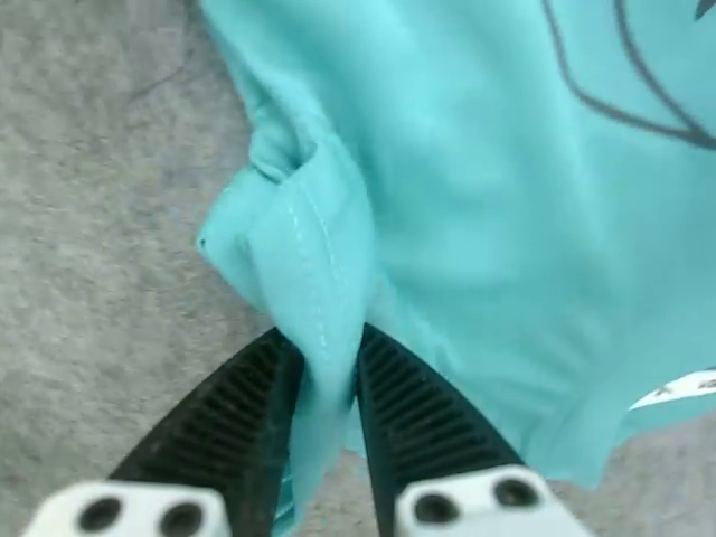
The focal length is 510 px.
> Identify whichever of the point at column 128, row 39 and the point at column 64, row 330 lies farther from the camera. Answer in JSON.
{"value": "point at column 64, row 330"}
> Identify whichever of the point at column 367, row 192 and the point at column 483, row 469 lies farther from the camera. Answer in JSON.
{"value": "point at column 367, row 192"}
> Checking: how far is the point at column 698, row 68 from my camera right now in inches? Answer in JSON.
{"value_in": 5.5}
> What is the depth value of the point at column 561, row 235 in inches? Answer in JSON.
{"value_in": 6.1}
